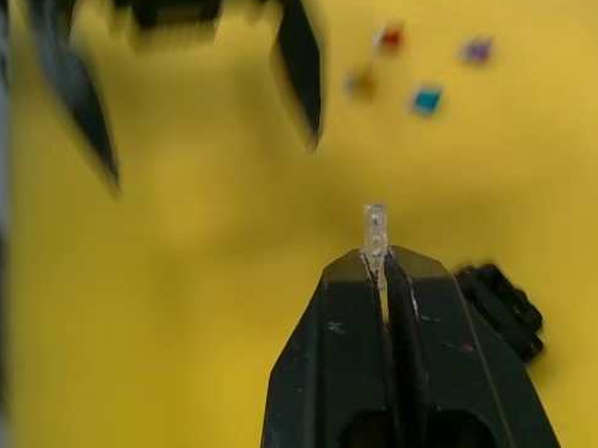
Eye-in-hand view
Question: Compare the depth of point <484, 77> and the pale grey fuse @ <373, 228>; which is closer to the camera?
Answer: The pale grey fuse @ <373, 228>.

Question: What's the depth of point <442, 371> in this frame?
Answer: 6.1 cm.

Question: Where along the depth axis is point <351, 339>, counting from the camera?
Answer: 6.5 cm.

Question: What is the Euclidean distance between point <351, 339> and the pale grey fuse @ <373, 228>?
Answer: 4.2 cm.

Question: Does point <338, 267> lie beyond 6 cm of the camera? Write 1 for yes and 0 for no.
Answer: 1

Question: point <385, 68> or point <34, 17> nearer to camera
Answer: Point <34, 17>.

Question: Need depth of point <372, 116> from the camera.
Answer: 29.0 cm.

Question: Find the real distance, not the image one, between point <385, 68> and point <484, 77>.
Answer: 6.3 cm.

